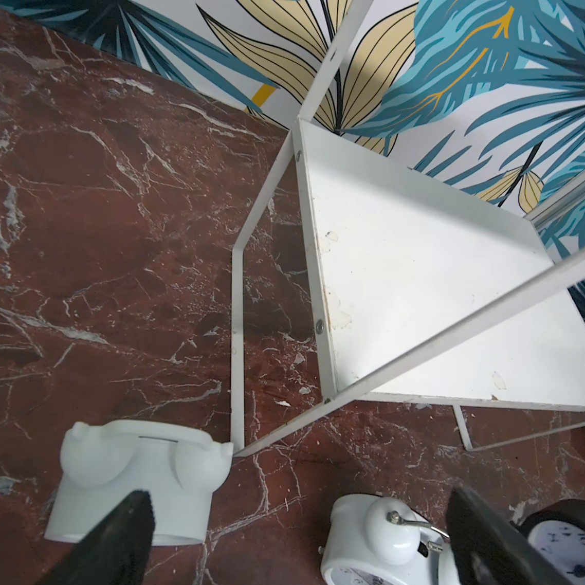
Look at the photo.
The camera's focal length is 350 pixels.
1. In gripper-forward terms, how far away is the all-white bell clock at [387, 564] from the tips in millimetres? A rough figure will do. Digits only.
64
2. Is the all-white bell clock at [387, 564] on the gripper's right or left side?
right
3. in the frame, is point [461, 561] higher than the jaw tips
no
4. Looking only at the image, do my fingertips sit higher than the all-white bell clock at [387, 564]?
yes
